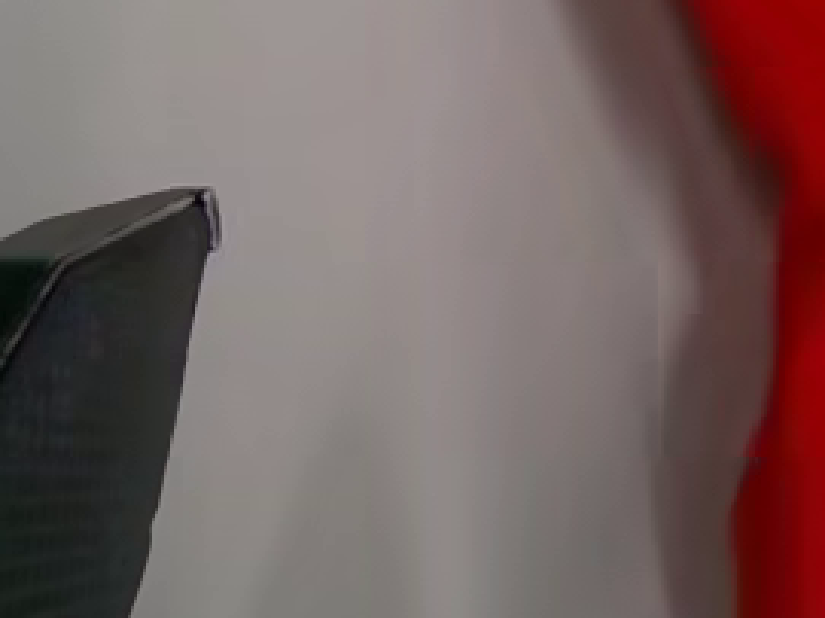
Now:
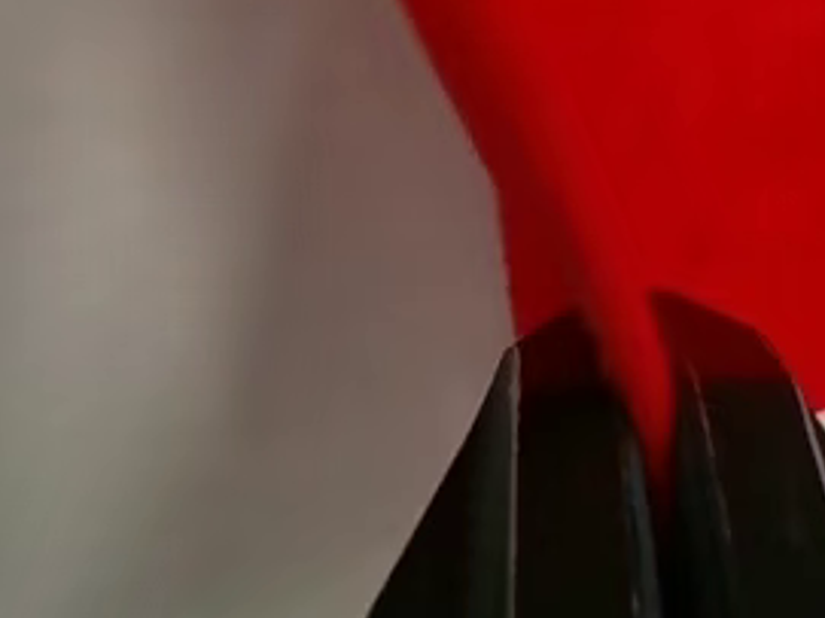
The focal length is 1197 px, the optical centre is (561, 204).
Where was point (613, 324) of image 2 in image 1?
on the gripper
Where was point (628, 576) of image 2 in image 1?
on the gripper
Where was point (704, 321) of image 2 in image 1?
on the gripper
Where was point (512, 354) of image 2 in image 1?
on the gripper
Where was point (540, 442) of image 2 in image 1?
on the gripper
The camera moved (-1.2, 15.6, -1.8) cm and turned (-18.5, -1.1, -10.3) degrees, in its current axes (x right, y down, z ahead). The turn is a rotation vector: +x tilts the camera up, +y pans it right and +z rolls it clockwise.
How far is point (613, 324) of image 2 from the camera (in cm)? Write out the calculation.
Same point in image 1: it moves with the camera, so can't triangulate
Depth ≈ 8.0 cm
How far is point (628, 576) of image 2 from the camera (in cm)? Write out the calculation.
Same point in image 1: it moves with the camera, so can't triangulate
Depth ≈ 6.1 cm
